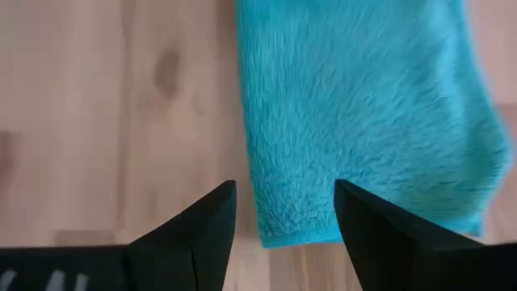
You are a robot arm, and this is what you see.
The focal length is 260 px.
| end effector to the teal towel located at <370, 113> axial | 6.4 centimeters |
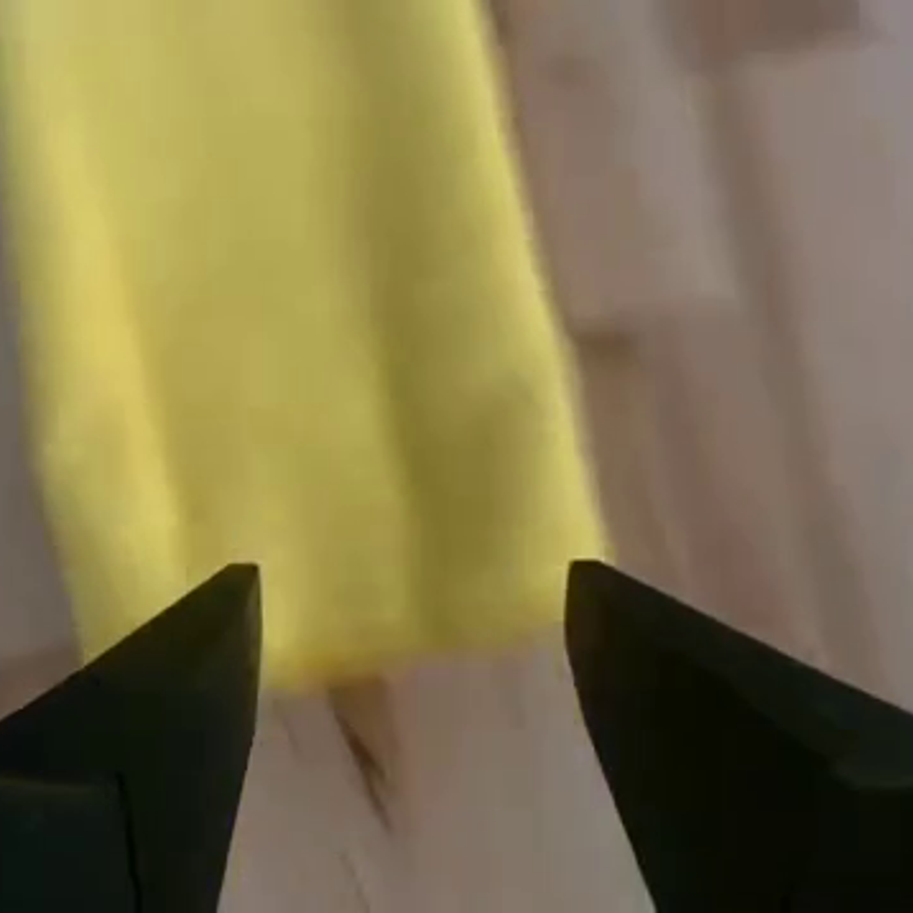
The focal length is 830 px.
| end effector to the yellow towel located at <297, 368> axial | 6.6 centimeters |
